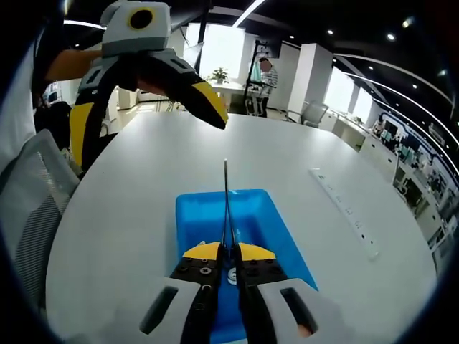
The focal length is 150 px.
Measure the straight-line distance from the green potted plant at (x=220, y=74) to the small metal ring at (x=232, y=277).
About 3.264 metres apart.

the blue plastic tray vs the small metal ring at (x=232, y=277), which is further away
The more distant is the blue plastic tray.

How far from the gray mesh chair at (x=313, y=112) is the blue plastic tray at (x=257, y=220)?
It comes to 2.470 metres.

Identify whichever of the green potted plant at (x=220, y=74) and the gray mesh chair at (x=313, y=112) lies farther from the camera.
The green potted plant is the more distant one.

